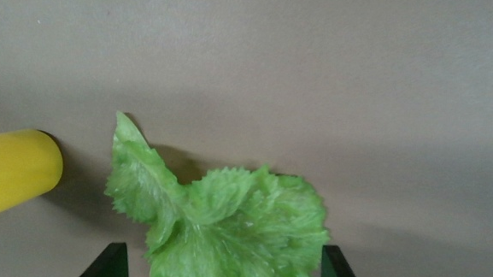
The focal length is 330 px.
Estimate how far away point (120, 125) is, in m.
0.221
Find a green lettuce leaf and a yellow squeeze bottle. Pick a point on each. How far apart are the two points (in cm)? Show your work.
Green lettuce leaf: at (230, 250), depth ≈ 21.8 cm
Yellow squeeze bottle: at (11, 173), depth ≈ 19.1 cm
Offset across the image ≈ 13.7 cm
Depth offset = 21.8 - 19.1 = 2.7 cm
Distance = √(offset across the image² + depth offset²) = √(13.7² + 2.7²) = 14.0 cm
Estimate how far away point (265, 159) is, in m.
0.215
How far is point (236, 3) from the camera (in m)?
0.204
